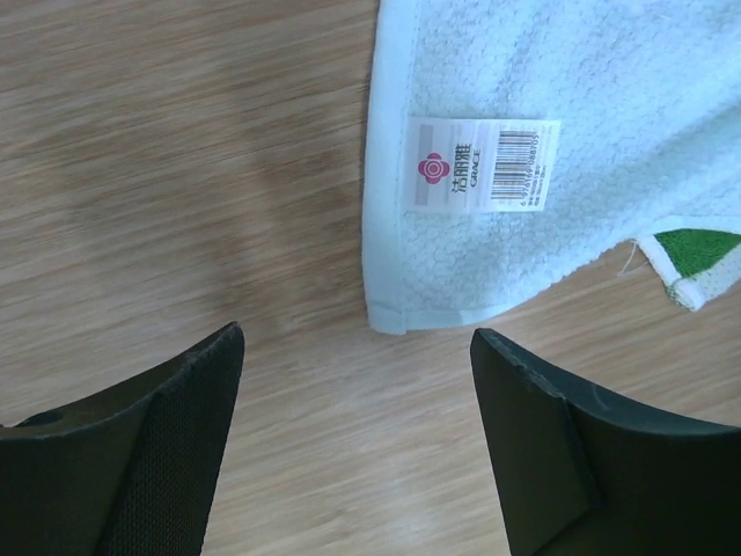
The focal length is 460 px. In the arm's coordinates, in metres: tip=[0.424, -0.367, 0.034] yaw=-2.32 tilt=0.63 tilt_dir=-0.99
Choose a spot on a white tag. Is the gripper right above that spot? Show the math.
White tag: at (467, 165)
Spot straight below the gripper: (354, 320)
Error right in the picture ~ 0.035 m
Error up in the picture ~ 0.055 m
Picture right, in the arm's axes = (cos(yaw), sin(yaw)) = (cos(-2.32), sin(-2.32)) = (-0.681, -0.732)
Picture up, in the arm's axes = (-sin(yaw), cos(yaw)) = (0.732, -0.681)
Move = error right * picture right + error up * picture up = 0.035 * (-0.681, -0.732) + 0.055 * (0.732, -0.681) = (0.016, -0.063) m
Target = tip + move = (0.424, -0.367) + (0.016, -0.063) = (0.440, -0.430) m
Distance to move = sqrt(0.016**2 + (-0.063)**2) = 0.065 m
Lined up (within 0.02 m)? 0.065 >= 0.02, so no
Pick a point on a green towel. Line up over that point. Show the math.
Green towel: at (696, 261)
Spot straight below the gripper: (354, 320)
Error right in the picture ~ 0.132 m
Error up in the picture ~ 0.019 m
Picture right, in the arm's axes = (cos(yaw), sin(yaw)) = (cos(-2.32), sin(-2.32)) = (-0.681, -0.732)
Picture up, in the arm's axes = (-sin(yaw), cos(yaw)) = (0.732, -0.681)
Move = error right * picture right + error up * picture up = 0.132 * (-0.681, -0.732) + 0.019 * (0.732, -0.681) = (-0.076, -0.110) m
Target = tip + move = (0.424, -0.367) + (-0.076, -0.110) = (0.348, -0.477) m
Distance to move = sqrt((-0.076)**2 + (-0.110)**2) = 0.134 m
Lined up already (within 0.02 m)? 0.134 >= 0.02, so no
